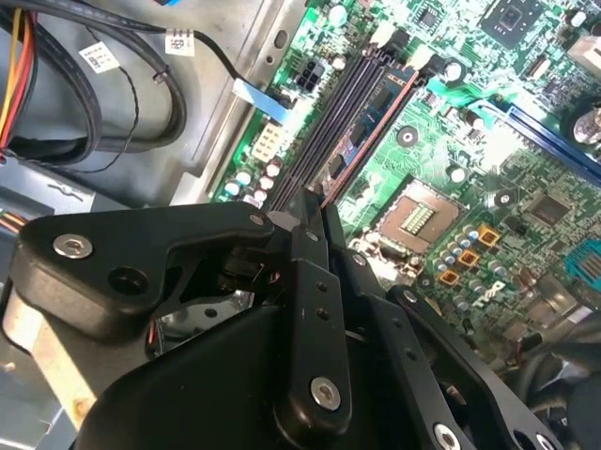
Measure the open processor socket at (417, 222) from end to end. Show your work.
Physical size ~ 4.0 cm
Opposite edges: (403, 245), (436, 191)
Size in pixels = sqrt((436 - 403)**2 + (245 - 191)**2) = 63 px
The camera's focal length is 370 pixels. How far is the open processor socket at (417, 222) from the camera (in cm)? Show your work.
Distance = focal length * physical size / size in pixels = 370 * 4.0 / 63 = 23.5 cm
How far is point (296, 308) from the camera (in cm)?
8.1
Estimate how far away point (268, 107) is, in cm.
18.3
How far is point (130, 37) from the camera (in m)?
0.182
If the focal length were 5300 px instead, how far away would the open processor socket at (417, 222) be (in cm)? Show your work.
Distance = focal length * physical size / size in pixels = 5300 * 4.0 / 63 = 336.5 cm
